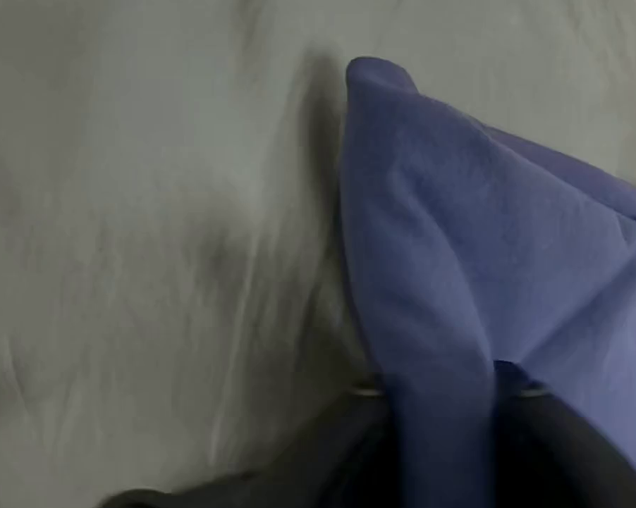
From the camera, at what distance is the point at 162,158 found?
96 millimetres

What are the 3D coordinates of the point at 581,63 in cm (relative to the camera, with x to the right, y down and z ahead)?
(14.9, -11.2, 17.9)

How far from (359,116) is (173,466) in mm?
102

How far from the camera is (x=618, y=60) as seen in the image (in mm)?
204

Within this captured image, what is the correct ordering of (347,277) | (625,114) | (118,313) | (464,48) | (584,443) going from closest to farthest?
(584,443)
(118,313)
(347,277)
(464,48)
(625,114)

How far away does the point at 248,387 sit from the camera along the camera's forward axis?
100 mm

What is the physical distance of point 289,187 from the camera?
0.109 metres

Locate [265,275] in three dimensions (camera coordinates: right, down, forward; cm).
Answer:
(-1.4, 0.6, 10.4)

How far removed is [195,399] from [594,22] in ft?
1.030

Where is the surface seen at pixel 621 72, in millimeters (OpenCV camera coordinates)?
(207, -127, 202)

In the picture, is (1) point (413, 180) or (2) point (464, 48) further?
(2) point (464, 48)

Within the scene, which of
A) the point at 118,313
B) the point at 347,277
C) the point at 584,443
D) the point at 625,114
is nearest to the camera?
the point at 584,443

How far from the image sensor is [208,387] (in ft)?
0.314

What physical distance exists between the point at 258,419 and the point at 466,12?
173mm

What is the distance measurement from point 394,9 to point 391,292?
105 millimetres

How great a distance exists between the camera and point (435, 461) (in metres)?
0.081

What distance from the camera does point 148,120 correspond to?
0.314 feet

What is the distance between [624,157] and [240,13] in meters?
0.221

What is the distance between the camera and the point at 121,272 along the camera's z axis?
90 millimetres

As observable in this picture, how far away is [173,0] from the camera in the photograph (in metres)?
0.100

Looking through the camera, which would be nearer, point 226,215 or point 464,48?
point 226,215

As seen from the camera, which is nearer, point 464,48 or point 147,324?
point 147,324
